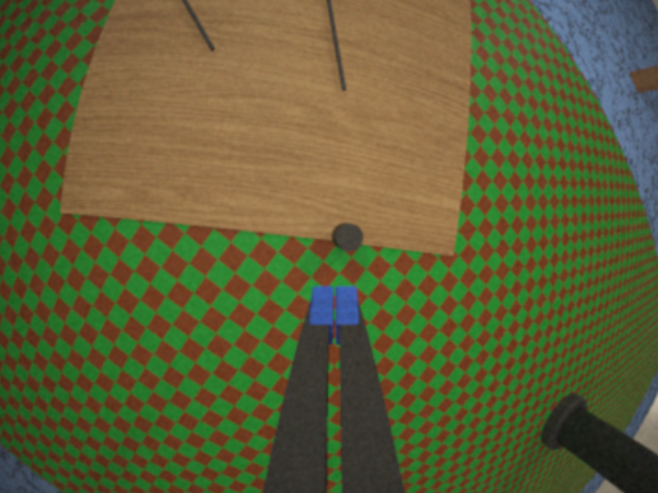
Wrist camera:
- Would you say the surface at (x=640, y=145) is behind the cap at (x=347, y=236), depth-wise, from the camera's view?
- Yes
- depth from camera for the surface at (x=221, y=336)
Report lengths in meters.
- Approx. 0.219 m
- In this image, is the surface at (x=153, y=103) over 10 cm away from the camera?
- Yes
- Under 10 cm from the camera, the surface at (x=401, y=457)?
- No
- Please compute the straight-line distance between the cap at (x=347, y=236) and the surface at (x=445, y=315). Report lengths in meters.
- Approx. 0.118 m
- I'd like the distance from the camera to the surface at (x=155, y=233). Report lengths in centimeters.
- Approx. 20.1 cm
